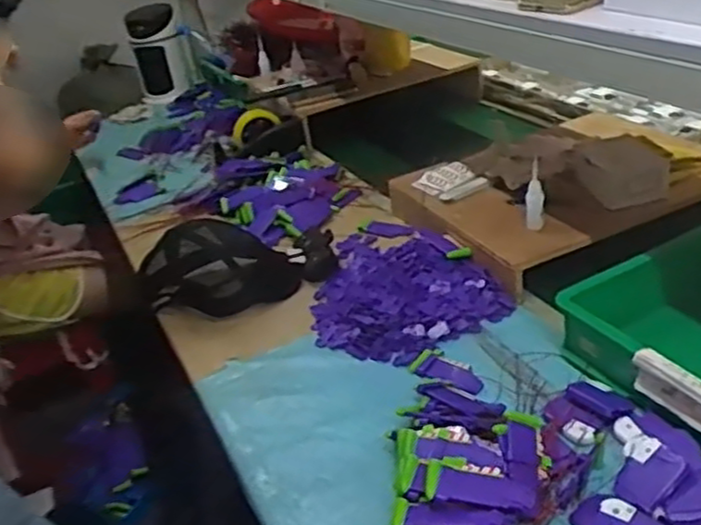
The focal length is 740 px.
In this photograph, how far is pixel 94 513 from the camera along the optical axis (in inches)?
56.74

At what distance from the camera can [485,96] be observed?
166.2cm

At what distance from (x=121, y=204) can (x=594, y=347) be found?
42.89 inches

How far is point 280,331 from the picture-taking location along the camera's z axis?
102.3 cm

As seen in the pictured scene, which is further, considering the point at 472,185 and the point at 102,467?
the point at 102,467

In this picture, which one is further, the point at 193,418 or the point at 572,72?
the point at 572,72

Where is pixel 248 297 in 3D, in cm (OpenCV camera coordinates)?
(-15.3, 5.2, 110.4)

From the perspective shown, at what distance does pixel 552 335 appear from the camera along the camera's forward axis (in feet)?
2.94

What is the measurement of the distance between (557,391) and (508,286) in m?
0.20

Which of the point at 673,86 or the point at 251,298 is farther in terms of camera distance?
the point at 673,86

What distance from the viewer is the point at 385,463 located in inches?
30.60

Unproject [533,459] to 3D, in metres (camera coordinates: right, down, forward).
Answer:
(0.170, 0.184, 0.689)

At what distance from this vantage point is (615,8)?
0.76 metres

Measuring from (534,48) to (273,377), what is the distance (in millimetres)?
1238

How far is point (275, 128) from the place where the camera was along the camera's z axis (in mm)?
1509

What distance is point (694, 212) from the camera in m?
1.00

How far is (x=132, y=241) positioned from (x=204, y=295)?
0.46 m

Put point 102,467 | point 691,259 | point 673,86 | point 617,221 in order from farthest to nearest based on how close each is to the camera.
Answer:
point 673,86
point 102,467
point 617,221
point 691,259

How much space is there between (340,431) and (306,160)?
73.3cm

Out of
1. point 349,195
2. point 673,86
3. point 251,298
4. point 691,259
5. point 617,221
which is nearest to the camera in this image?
point 691,259

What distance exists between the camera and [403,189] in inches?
46.51

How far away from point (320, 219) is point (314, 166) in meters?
0.19

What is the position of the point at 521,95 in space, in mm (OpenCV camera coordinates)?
(371, -363, 1606)
